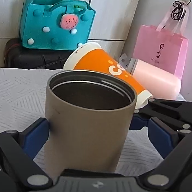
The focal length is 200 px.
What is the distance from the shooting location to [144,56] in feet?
3.543

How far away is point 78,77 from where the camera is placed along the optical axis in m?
0.183

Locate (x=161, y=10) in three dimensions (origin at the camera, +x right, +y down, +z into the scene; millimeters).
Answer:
(373, -481, 1052)

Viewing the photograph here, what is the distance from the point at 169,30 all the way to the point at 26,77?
84.2 cm

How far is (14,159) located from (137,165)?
20.5 centimetres

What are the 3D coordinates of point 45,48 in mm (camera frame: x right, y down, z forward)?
(-213, -197, 832)

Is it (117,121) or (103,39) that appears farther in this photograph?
(103,39)

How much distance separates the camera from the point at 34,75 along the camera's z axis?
359 millimetres

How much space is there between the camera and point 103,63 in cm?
31.6

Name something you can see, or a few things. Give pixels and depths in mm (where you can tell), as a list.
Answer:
- orange paper cup [108, 71]
- pink cup [160, 79]: 381 mm
- tan metal cup [87, 123]: 133 mm
- teal bag [55, 24]: 765 mm

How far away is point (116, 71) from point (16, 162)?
254 millimetres

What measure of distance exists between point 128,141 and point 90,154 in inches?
6.10

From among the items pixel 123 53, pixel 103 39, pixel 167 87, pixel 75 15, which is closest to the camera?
pixel 167 87

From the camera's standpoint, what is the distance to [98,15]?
1.081 m

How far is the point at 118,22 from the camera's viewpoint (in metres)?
1.187

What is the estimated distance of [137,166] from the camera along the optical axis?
249 millimetres

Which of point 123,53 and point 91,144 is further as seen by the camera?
point 123,53

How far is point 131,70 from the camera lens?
1.257 ft
